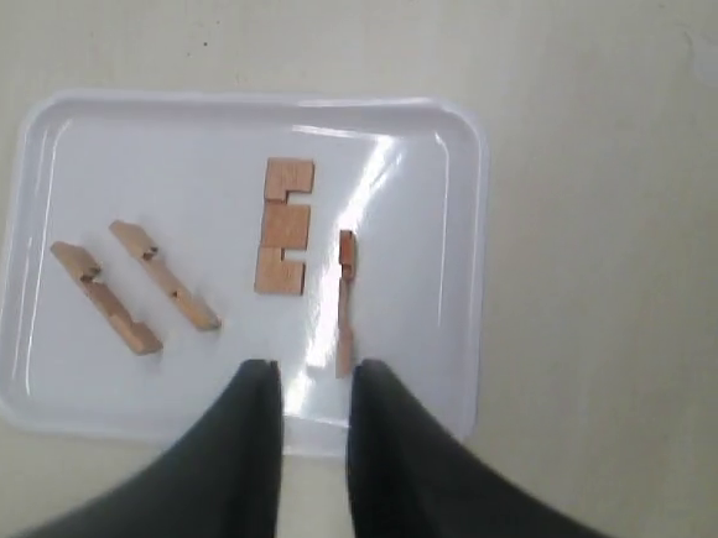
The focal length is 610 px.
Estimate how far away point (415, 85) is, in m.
0.325
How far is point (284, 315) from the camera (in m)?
0.325
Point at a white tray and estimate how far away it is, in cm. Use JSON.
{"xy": [171, 163], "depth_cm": 34.3}
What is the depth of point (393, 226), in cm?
32.0
